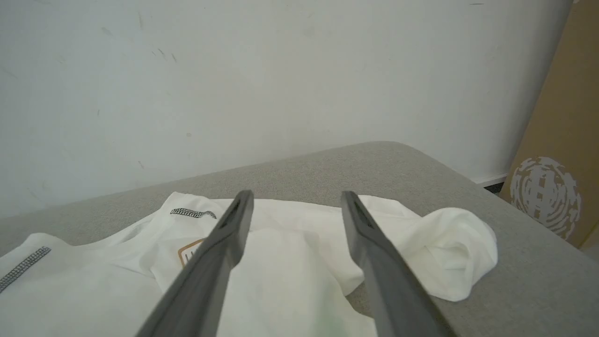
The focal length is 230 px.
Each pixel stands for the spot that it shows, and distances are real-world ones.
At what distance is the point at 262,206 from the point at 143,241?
13.3cm

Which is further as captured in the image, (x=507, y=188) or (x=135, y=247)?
(x=507, y=188)

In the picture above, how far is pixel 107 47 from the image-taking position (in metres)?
0.401

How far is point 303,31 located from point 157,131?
36.6 centimetres

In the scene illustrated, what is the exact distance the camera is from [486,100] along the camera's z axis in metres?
0.601

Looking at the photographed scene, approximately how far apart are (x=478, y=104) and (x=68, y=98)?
94.1 centimetres

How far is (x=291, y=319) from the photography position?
140mm

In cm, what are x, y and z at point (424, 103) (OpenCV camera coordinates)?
(31.7, -16.2, 57.2)

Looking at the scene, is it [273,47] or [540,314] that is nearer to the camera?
[540,314]

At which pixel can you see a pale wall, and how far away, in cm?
(280, 70), 47.5 cm

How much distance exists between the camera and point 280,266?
0.556 feet

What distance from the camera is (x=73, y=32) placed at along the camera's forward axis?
14.97 inches

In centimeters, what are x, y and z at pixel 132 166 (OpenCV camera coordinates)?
(-37.5, -0.4, 52.1)

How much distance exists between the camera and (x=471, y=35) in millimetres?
506

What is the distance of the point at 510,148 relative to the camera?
27.74 inches

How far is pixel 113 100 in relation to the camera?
1.464 feet

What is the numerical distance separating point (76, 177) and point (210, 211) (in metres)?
0.470

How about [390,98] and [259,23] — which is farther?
[390,98]
